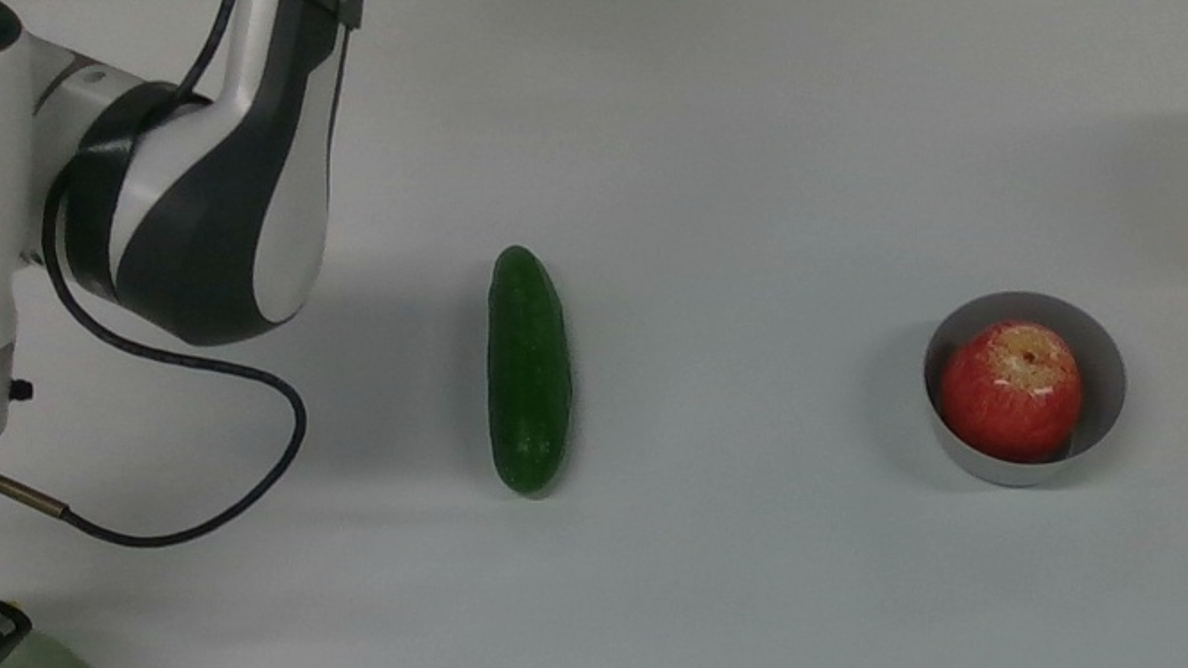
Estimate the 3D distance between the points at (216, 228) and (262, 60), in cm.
7.5
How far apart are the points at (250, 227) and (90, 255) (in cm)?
7.3
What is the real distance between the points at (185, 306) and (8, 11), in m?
0.13
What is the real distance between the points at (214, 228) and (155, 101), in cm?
7.0
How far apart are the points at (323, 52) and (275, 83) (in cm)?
2.9
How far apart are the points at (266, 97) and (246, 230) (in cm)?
5.7
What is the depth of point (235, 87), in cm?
67.7
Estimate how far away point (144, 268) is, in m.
0.68
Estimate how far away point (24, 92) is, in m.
0.62
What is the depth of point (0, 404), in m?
0.69
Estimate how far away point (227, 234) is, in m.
0.67
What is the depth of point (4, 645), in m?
0.73
